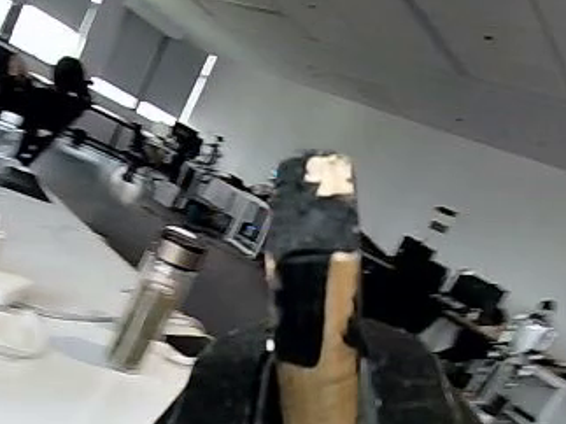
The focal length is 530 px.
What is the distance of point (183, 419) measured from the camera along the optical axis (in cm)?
6.3

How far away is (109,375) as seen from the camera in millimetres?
635

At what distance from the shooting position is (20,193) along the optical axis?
1.28m

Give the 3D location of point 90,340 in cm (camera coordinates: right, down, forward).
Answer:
(-25.7, 17.2, 70.3)

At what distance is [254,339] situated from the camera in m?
0.08

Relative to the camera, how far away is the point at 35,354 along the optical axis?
60.1cm

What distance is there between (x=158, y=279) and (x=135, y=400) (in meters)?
0.15

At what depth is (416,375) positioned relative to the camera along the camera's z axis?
6.7 cm

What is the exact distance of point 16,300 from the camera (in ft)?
2.31

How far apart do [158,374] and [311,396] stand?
0.67 meters

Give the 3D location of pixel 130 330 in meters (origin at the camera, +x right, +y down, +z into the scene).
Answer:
(-0.193, 0.150, 0.668)

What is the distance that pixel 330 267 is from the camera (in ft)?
0.23

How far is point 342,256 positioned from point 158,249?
2.026 feet

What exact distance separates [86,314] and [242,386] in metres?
0.77

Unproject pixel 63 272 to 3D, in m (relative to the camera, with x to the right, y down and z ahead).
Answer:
(-0.367, 0.104, 0.910)

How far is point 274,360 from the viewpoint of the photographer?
2.91 inches
